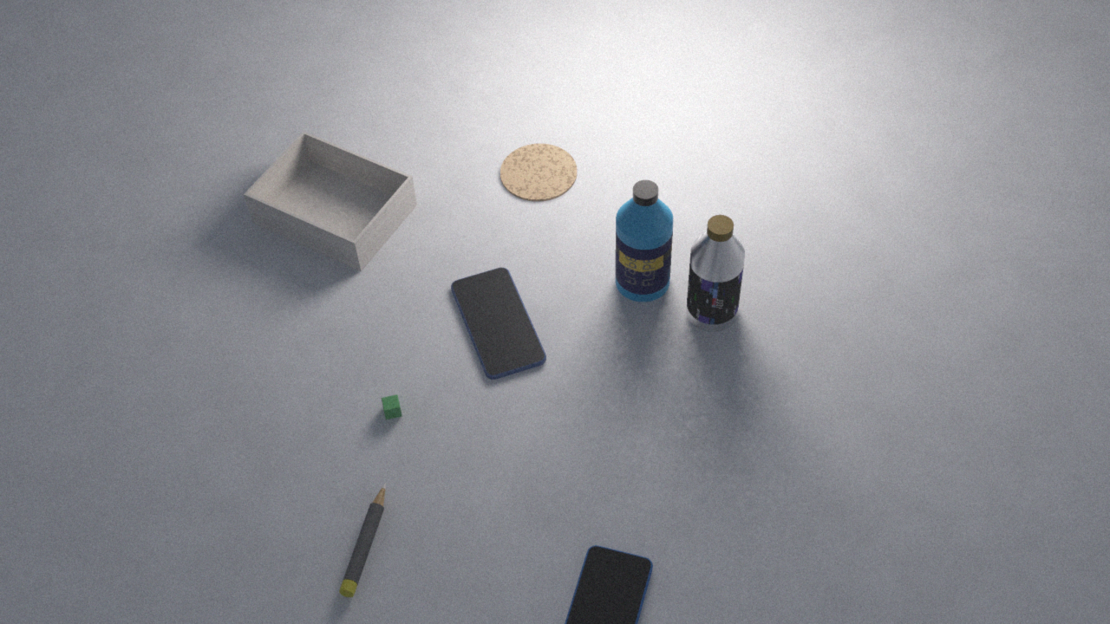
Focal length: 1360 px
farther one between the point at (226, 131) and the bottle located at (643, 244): the point at (226, 131)
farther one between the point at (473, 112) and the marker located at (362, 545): the point at (473, 112)
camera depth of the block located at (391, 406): 1.57 m
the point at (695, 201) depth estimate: 1.78 m
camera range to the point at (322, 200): 1.79 m
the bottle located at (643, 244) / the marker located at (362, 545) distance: 0.47 m
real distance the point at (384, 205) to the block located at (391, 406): 0.28 m
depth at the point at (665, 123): 1.87 m
